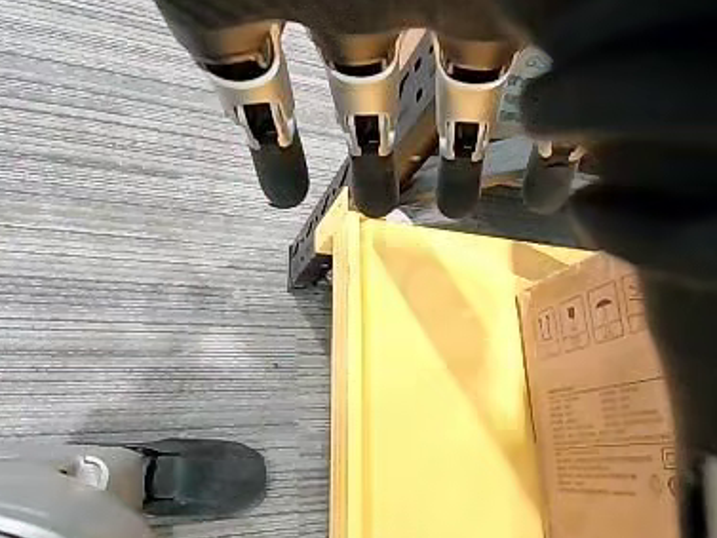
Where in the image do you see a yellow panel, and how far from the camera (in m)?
(417,487), 0.343 m

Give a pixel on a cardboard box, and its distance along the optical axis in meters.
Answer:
(607, 447), 0.323 meters

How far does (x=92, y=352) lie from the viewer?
1.780ft

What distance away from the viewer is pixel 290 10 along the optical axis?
0.090 meters

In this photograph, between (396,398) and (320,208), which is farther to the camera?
(320,208)

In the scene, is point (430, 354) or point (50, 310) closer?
point (430, 354)

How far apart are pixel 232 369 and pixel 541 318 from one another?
311 mm

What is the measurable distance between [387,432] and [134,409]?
0.285 metres

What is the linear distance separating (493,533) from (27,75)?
23.32 inches

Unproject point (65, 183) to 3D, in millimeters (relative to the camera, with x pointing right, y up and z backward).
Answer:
(-272, 79, -583)

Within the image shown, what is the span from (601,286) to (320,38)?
27.8 centimetres

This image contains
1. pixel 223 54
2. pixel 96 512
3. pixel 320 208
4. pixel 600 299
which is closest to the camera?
pixel 223 54

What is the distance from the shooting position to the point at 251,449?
21.31 inches

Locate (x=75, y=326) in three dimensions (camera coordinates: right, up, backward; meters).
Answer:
(-0.251, -0.053, -0.546)

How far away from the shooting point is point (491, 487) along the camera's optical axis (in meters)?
0.358

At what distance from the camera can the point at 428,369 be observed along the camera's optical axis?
37.1 centimetres

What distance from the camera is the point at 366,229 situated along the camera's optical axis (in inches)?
15.96

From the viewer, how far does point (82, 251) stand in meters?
0.567

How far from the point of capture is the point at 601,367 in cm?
33.2
